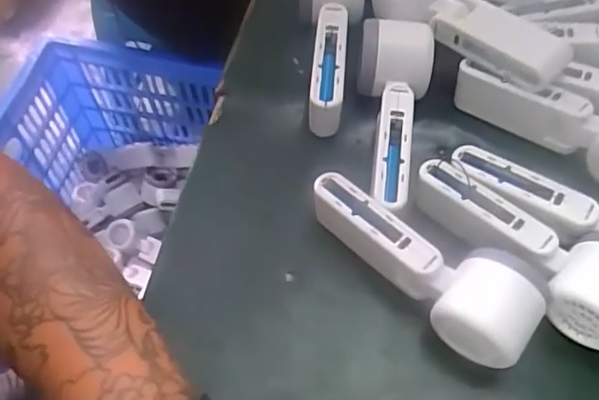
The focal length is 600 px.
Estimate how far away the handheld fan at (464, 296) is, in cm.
38.5
